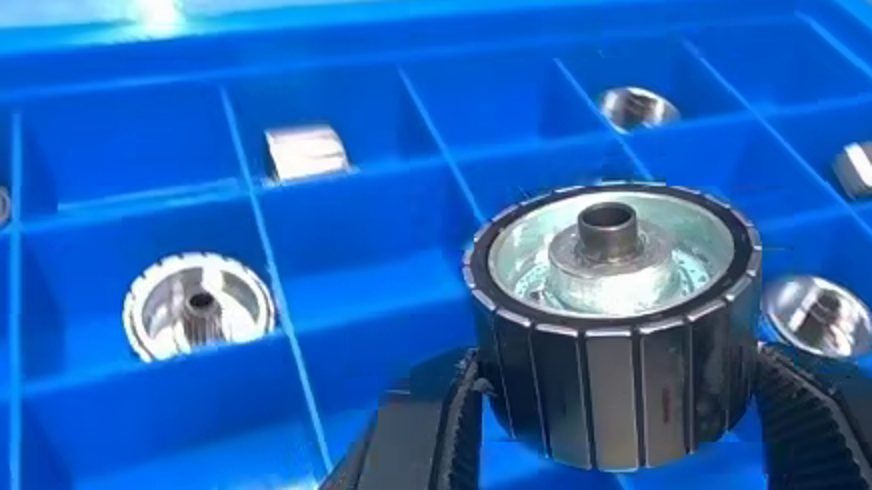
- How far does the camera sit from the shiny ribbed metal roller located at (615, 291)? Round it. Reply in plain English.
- From the lens, the shiny ribbed metal roller located at (615, 291) is about 9 cm away.
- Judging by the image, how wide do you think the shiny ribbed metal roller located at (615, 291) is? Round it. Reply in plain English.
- To grasp the shiny ribbed metal roller located at (615, 291), the gripper must open about 3 cm.
